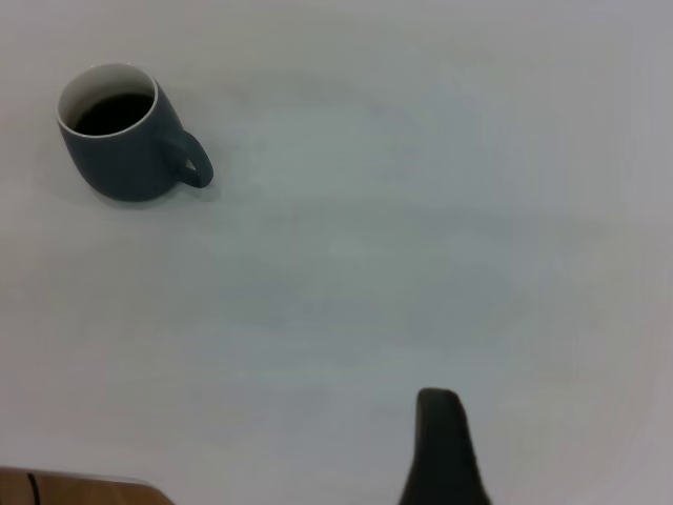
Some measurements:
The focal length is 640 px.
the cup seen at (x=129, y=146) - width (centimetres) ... 9
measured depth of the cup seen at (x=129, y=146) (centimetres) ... 50
